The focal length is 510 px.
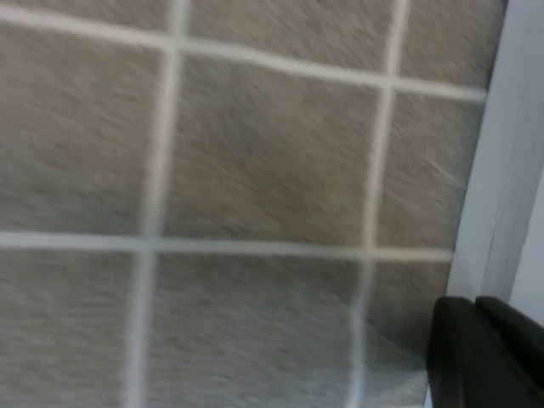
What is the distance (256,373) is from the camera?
11.0 centimetres

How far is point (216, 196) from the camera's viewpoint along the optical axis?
107 mm

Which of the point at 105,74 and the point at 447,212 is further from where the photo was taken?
the point at 447,212

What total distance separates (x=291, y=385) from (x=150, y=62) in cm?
7.4

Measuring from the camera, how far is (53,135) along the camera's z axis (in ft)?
0.320

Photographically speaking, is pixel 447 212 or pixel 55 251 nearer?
pixel 55 251

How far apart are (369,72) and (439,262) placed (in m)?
0.047

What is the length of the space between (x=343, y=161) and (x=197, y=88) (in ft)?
0.118

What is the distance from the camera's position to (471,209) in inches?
4.84

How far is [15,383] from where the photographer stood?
96 mm

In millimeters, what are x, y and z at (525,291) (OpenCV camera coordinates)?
(61, 19, 123)

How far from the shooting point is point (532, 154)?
12.3 centimetres

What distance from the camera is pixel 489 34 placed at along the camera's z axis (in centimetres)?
12.3

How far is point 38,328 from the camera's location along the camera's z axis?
0.318 feet

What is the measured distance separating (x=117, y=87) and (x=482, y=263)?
0.091 meters

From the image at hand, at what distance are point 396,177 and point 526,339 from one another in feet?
0.145

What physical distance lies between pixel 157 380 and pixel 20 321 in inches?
1.12

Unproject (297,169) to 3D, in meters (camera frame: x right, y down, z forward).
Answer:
(0.006, -0.009, 0.112)

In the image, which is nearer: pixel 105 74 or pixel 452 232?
pixel 105 74

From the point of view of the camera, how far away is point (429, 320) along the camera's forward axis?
12.2 centimetres

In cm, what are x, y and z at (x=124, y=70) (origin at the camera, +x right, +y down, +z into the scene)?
(-2.8, -2.8, 10.1)
